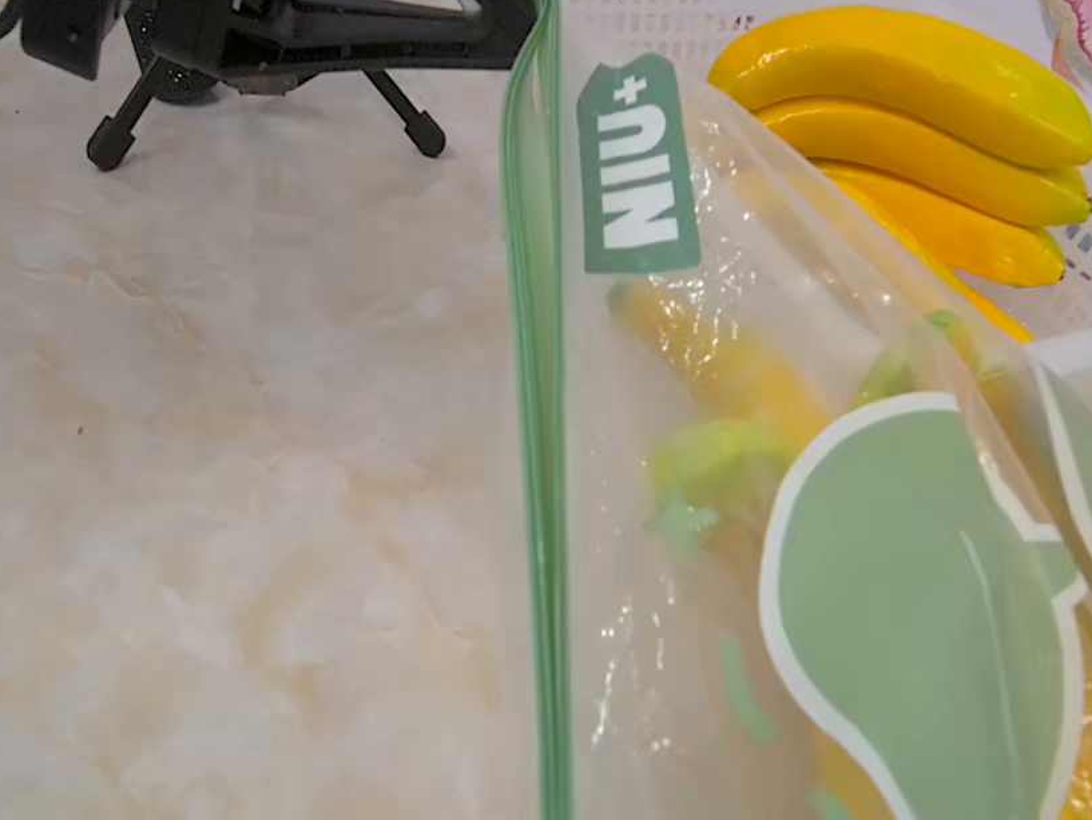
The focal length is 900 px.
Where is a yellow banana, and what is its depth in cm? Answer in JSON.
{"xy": [920, 66], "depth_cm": 40.4}
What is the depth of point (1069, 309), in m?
0.459
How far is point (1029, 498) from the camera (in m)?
0.185
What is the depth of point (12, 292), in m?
0.377
